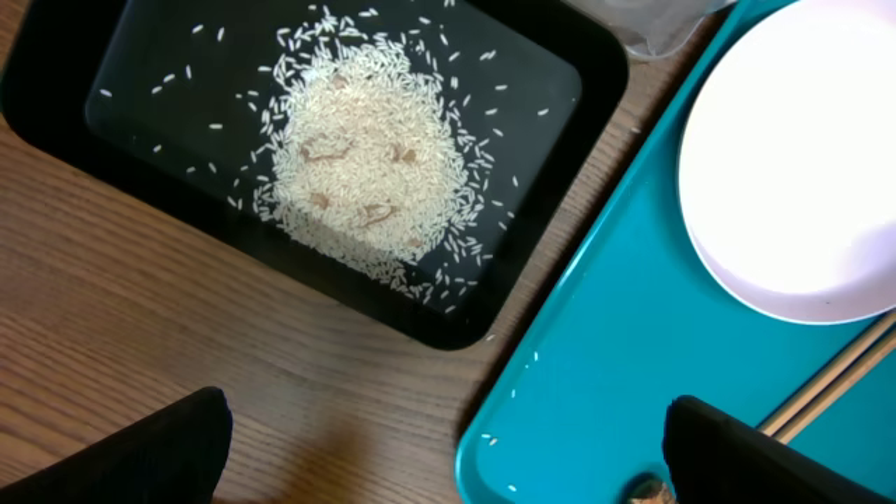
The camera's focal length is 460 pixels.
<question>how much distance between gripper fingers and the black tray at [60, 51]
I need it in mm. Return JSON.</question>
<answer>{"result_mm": 277}</answer>
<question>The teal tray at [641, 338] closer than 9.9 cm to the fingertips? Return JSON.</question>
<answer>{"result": false}</answer>
